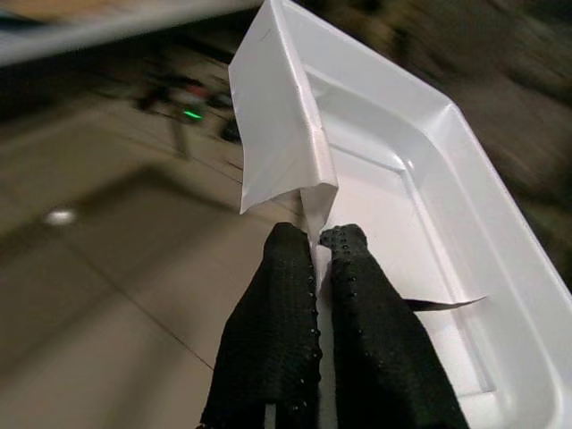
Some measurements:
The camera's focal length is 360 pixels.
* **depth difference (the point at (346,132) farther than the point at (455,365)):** 4.7cm
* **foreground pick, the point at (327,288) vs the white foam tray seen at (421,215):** The point at (327,288)
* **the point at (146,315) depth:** 92.9cm
